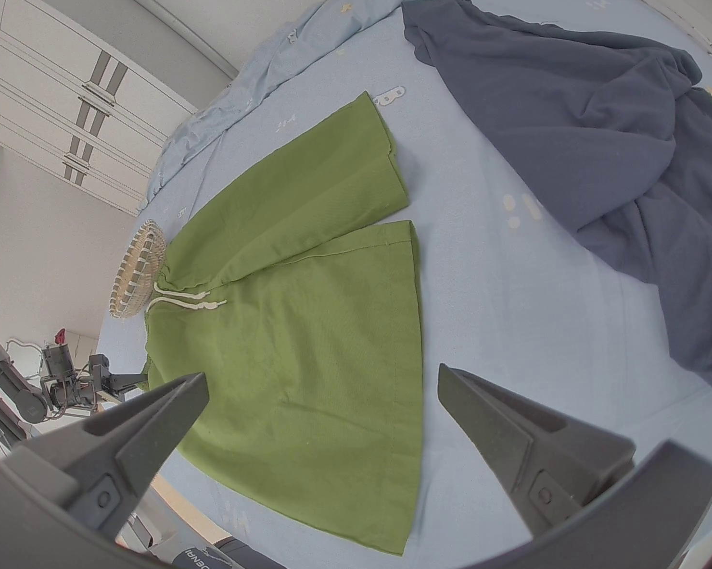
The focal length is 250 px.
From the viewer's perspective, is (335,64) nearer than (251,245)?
No

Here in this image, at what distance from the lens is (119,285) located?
20.76 inches

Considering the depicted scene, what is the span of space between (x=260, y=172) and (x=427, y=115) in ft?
0.818

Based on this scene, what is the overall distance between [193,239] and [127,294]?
0.240 m

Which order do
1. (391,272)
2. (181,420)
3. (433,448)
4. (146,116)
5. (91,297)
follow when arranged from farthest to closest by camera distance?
(91,297) → (146,116) → (391,272) → (433,448) → (181,420)

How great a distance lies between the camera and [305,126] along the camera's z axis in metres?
0.374

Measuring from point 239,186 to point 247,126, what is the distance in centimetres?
33.6

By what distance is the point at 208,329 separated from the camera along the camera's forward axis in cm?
30.6

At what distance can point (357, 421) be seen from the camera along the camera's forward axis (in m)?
0.191

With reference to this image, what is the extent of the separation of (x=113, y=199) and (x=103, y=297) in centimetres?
162.1

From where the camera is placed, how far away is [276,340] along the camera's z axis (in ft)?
0.817

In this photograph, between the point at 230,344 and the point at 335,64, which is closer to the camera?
the point at 230,344

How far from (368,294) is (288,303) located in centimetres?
8.7

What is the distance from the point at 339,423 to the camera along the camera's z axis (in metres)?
0.196

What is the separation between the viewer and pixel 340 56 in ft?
1.344

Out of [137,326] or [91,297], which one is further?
[91,297]

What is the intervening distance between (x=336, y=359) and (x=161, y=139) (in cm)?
176.2

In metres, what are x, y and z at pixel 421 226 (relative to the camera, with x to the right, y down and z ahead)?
(0.060, -0.051, 0.221)

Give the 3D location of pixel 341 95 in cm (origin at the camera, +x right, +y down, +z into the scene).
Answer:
(-1.5, -32.0, 35.3)

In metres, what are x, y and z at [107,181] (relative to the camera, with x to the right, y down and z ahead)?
(-2.008, -0.789, 1.295)

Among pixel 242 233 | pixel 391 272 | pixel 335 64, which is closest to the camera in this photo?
pixel 391 272

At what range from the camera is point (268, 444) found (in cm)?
21.5

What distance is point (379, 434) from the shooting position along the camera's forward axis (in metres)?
0.179
